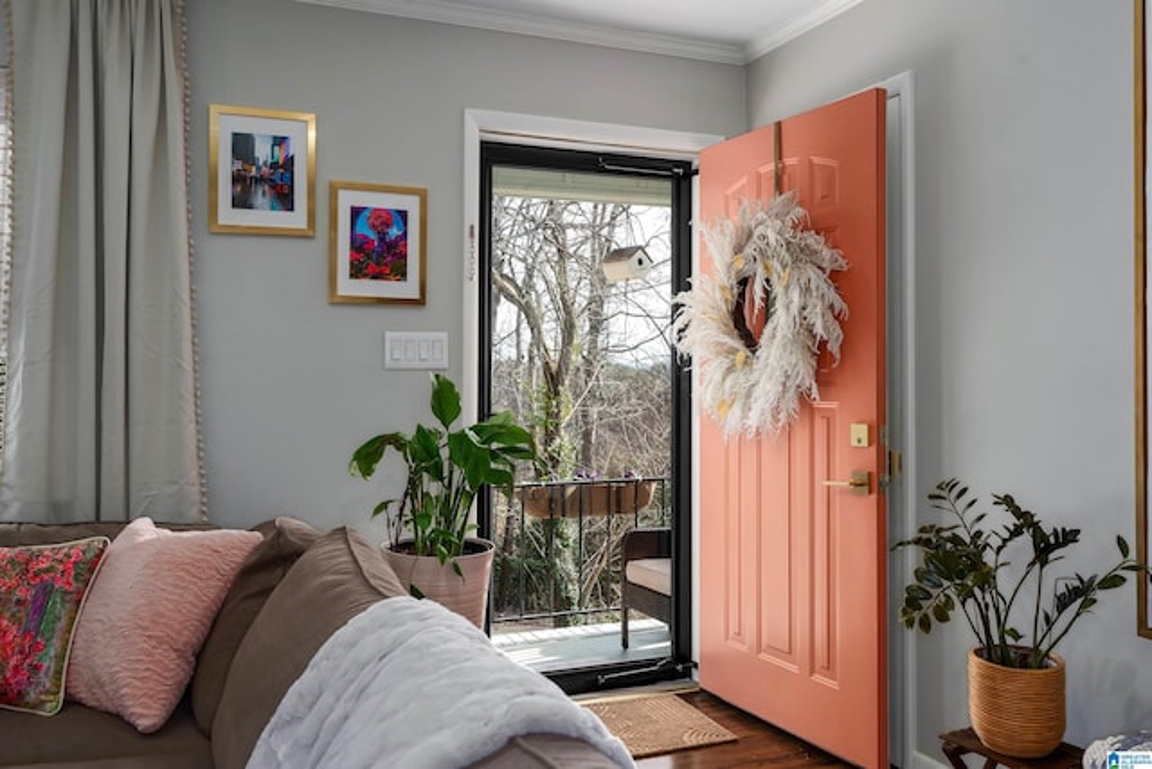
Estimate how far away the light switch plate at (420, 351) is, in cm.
324.4
